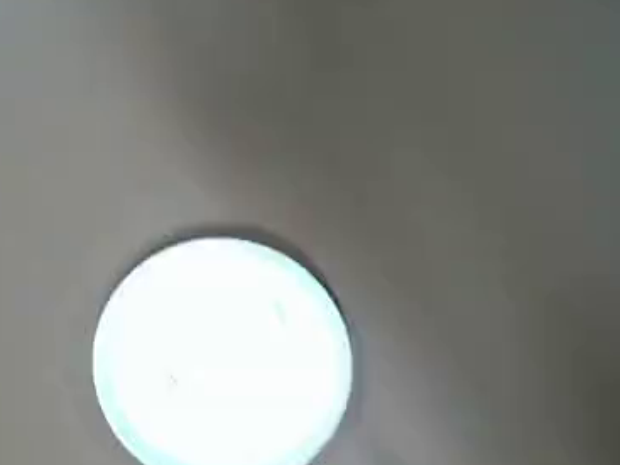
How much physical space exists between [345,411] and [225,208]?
0.570 ft

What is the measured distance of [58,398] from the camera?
0.469 metres

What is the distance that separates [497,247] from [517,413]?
0.125m

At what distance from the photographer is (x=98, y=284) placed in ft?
1.533

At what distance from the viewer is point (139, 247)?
468mm

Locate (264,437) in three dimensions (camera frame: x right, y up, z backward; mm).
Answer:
(-34, -151, -471)

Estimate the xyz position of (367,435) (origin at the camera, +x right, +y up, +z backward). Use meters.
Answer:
(0.043, -0.152, -0.483)

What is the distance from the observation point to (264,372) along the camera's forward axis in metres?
0.471

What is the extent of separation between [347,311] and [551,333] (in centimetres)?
15.1

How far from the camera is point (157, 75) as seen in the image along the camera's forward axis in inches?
18.24

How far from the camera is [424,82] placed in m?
0.475

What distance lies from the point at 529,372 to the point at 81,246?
1.118ft

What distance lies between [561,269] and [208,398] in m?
0.273

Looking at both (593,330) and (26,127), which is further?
(593,330)

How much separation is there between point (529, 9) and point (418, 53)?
0.266 ft

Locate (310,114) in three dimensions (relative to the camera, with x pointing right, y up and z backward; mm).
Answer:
(-1, 82, -471)

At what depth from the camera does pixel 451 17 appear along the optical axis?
18.65 inches

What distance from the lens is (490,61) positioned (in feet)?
1.564

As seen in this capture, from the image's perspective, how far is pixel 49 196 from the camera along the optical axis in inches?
18.19
